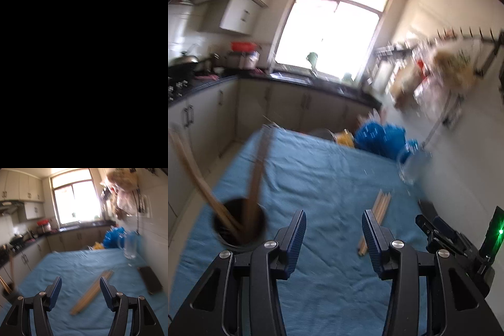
- How do the spot at column 79, row 276 and the blue-covered desk at column 77, row 266 compare, which is closer to the camera?
- The spot at column 79, row 276.
- distance from camera to the spot at column 99, row 208?
- Approximately 172.3 cm.
- What's the camera's distance to the spot at column 107, row 250?
- Approximately 55.1 cm.
- Which has the lower depth value, the spot at column 107, row 230 or the spot at column 48, row 211?
- The spot at column 107, row 230.
- The spot at column 55, row 239 — depth?
- Approximately 158.5 cm.
- At what distance from the camera does the spot at column 87, row 283 appear?
- Approximately 30.2 cm.
